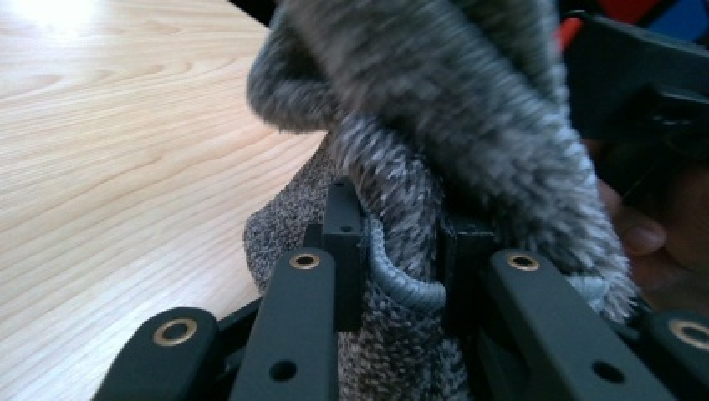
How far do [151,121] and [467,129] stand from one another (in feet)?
0.784

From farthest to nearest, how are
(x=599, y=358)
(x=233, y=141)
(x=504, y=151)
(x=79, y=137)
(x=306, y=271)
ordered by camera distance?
1. (x=233, y=141)
2. (x=79, y=137)
3. (x=504, y=151)
4. (x=306, y=271)
5. (x=599, y=358)

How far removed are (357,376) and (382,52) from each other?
0.083m

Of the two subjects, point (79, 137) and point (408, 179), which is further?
point (79, 137)

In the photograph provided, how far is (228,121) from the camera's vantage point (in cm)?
30.0

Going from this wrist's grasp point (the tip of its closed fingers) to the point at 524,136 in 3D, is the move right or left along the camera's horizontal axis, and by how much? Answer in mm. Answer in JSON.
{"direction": "right", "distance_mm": 32}

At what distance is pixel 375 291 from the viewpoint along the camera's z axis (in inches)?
3.22

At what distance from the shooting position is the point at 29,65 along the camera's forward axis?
9.32 inches

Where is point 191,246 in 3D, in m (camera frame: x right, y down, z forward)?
(-0.088, 0.025, 0.195)

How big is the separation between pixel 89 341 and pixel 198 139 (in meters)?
0.160

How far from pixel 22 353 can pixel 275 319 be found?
133 millimetres

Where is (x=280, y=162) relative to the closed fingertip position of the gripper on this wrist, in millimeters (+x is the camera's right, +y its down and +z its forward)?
(-69, -38, 178)

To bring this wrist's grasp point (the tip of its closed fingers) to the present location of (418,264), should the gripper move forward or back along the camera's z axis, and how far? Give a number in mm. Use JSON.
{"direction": "back", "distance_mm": 31}

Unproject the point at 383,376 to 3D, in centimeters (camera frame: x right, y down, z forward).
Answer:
(0.7, 4.2, 8.7)

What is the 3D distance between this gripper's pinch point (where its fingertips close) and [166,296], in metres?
0.118

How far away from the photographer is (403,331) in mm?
82

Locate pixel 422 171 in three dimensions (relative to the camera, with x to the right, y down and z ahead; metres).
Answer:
(0.016, -0.007, 0.085)

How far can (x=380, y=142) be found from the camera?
8.8 cm

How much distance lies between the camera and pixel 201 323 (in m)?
0.060

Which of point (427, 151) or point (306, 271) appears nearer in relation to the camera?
point (306, 271)

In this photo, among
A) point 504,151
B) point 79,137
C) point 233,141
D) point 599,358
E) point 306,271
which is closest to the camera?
point 599,358

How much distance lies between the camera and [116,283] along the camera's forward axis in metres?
0.162

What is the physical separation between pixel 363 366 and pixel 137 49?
0.343m

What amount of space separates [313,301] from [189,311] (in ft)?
0.073

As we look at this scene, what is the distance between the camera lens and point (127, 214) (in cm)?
19.1

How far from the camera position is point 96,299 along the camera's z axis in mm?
153
